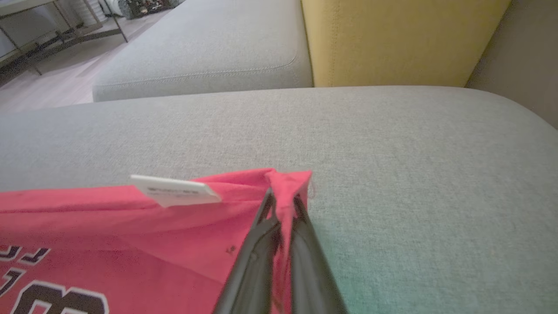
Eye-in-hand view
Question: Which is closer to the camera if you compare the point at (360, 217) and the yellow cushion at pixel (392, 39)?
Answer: the point at (360, 217)

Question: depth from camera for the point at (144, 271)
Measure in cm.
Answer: 15 cm

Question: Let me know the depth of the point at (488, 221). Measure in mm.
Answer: 161 mm

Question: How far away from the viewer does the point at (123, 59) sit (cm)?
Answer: 53 cm

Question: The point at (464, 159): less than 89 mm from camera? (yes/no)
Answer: no

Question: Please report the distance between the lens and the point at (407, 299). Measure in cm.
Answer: 13 cm

